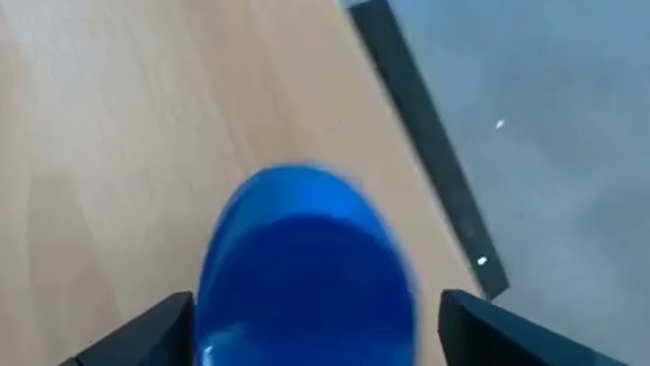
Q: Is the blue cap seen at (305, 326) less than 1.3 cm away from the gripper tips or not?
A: no
